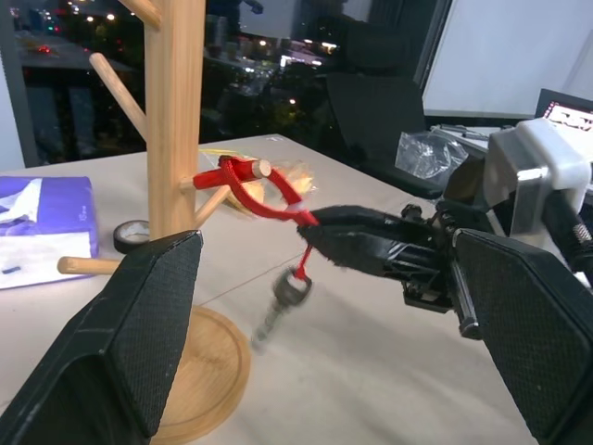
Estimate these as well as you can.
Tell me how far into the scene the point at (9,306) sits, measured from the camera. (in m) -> approx. 0.329 meters
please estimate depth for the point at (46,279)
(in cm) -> approx. 36.0 centimeters
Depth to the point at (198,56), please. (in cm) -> approx. 19.4 centimeters
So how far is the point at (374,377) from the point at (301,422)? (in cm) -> approx. 8.3 centimeters
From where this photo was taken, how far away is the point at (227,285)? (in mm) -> approx. 404 millimeters
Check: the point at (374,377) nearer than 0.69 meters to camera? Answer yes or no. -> yes
